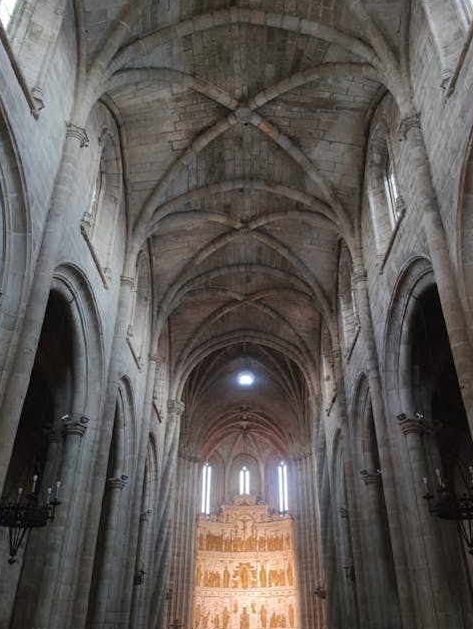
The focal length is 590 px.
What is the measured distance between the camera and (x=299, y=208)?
18.7m

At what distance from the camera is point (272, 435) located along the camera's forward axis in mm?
37749

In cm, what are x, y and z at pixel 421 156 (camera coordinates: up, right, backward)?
(286, 333, -1050)

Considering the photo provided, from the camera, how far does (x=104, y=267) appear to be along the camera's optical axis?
46.5 ft

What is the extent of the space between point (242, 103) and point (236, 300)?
33.4ft

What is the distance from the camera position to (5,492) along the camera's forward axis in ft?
50.6

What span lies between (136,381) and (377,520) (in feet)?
25.5

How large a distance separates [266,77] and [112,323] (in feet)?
24.1

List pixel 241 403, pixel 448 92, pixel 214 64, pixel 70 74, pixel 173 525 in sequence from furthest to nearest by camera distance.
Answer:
pixel 241 403
pixel 173 525
pixel 214 64
pixel 70 74
pixel 448 92

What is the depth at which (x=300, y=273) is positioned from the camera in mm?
21004

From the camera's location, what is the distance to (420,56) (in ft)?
37.4

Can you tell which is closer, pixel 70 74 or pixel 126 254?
pixel 70 74

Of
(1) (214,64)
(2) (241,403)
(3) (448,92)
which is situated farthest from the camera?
(2) (241,403)

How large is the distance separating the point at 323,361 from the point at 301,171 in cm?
898

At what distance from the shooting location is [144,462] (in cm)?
1731

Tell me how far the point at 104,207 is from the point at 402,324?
795cm

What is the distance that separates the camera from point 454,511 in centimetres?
948

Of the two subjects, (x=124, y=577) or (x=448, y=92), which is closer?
(x=448, y=92)

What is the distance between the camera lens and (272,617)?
32.8 metres

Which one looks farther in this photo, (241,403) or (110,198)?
(241,403)

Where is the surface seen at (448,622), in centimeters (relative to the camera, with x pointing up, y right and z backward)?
(-532, 366, -994)

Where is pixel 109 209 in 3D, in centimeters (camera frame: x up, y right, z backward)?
(270, -328, -1522)

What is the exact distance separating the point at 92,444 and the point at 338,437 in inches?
394
